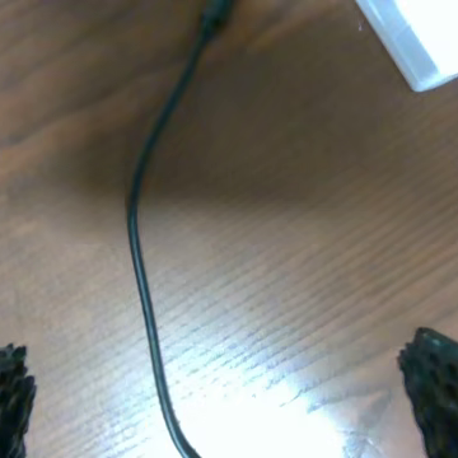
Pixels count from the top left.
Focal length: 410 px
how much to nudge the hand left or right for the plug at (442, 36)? Right 4.2 inches
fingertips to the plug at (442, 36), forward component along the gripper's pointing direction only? 5.2 inches
